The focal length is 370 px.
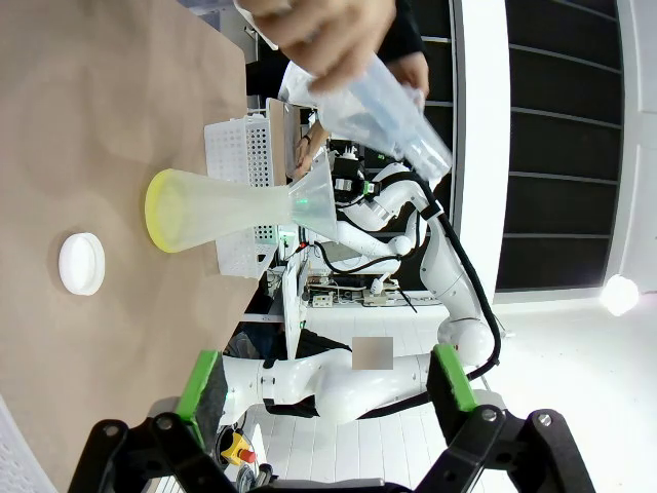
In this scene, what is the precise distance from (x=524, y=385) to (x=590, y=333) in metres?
1.643

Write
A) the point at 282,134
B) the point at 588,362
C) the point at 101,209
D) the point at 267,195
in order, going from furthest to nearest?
1. the point at 588,362
2. the point at 282,134
3. the point at 267,195
4. the point at 101,209

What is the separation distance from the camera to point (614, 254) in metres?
4.664

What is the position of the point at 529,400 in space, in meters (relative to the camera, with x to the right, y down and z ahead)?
(2.035, 1.480, 3.155)

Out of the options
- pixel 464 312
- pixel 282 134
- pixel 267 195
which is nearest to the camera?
pixel 267 195

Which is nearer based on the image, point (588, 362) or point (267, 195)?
point (267, 195)

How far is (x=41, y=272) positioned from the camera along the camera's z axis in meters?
0.223

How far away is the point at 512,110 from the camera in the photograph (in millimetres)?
3950

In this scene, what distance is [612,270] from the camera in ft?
15.510

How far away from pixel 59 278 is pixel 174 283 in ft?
0.742

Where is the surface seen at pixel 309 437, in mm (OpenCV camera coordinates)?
(-154, 1617, 2996)

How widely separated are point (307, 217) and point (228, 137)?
0.246 m

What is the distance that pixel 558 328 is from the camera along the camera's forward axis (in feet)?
13.869

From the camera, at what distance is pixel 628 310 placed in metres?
4.340

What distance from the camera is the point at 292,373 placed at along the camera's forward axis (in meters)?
0.850

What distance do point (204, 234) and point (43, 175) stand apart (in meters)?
0.217

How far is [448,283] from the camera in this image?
2.730 ft

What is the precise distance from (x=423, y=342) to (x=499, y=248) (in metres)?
1.607

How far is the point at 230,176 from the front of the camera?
1.934 ft

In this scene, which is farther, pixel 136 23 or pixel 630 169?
pixel 630 169

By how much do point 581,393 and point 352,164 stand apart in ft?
12.833

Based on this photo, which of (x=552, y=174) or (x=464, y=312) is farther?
(x=552, y=174)

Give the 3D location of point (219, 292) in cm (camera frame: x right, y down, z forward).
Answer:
(-19.4, 7.1, 64.8)
